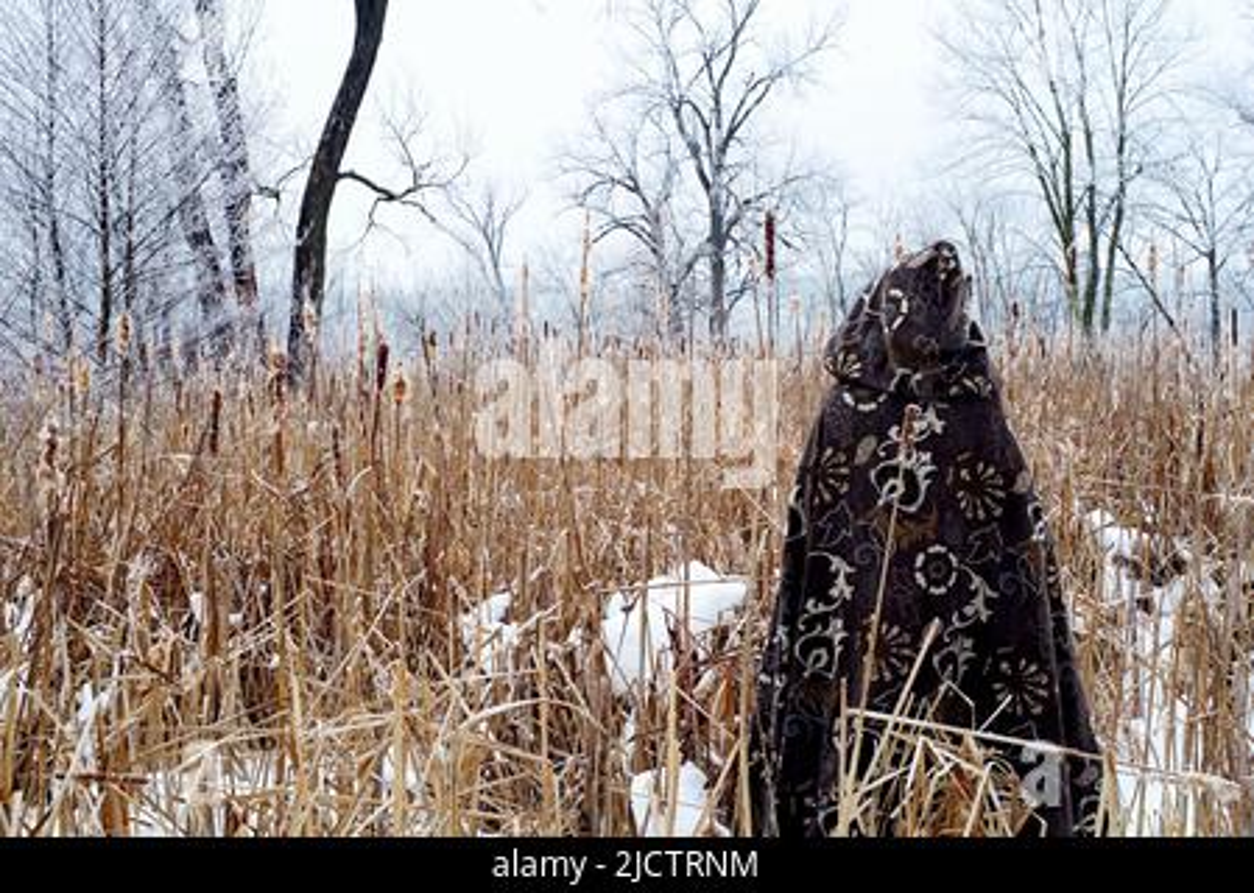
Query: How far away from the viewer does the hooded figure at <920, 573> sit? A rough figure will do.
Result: Approximately 148 in.
